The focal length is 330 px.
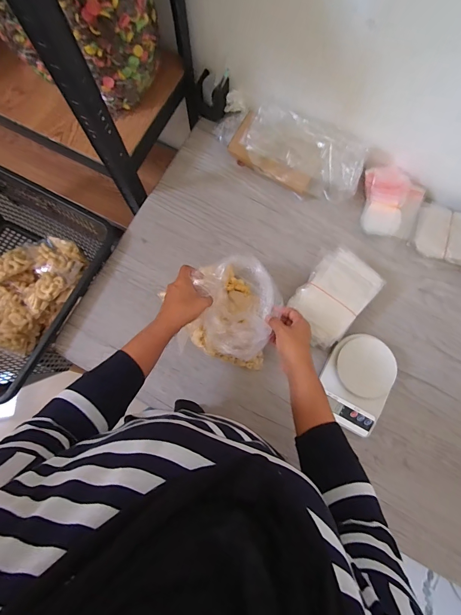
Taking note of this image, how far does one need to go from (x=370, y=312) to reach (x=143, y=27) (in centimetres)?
67.4

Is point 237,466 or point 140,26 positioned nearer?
point 237,466

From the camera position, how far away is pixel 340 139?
26.23 inches

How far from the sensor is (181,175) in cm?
76.4

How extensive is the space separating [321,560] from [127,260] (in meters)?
0.640

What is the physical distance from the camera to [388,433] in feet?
2.160

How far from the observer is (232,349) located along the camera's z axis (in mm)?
583

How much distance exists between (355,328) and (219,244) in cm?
34.3

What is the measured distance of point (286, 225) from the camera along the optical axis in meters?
0.757

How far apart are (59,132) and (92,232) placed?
0.215 metres

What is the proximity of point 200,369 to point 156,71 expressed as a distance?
2.006 feet

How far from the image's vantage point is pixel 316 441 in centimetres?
49.4

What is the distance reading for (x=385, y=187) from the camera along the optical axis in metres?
0.681

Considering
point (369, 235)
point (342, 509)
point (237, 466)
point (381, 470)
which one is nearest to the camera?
point (237, 466)

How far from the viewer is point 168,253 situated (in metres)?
0.734

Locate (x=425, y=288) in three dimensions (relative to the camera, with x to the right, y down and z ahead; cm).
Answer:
(41.3, -4.0, 70.9)

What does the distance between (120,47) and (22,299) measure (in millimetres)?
660

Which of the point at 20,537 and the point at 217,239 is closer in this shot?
the point at 20,537

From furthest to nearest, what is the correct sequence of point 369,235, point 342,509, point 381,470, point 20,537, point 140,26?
1. point 369,235
2. point 381,470
3. point 140,26
4. point 342,509
5. point 20,537

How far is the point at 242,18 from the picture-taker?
0.619m

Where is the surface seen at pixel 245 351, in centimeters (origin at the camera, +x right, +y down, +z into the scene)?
(2.7, 7.8, 58.6)

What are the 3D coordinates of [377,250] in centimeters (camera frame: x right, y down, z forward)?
(31.6, -12.2, 71.8)

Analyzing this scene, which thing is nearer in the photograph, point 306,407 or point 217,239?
point 306,407
